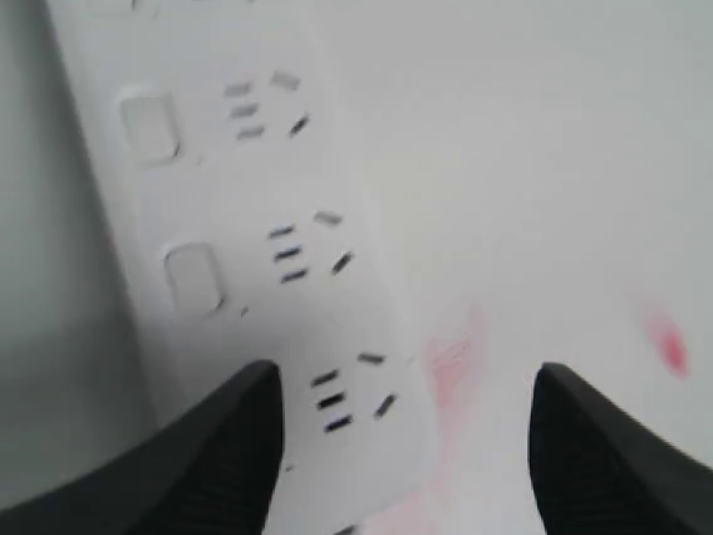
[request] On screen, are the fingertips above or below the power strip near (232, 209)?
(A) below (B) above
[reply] (A)
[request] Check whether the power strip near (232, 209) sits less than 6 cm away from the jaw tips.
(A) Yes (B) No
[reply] (B)
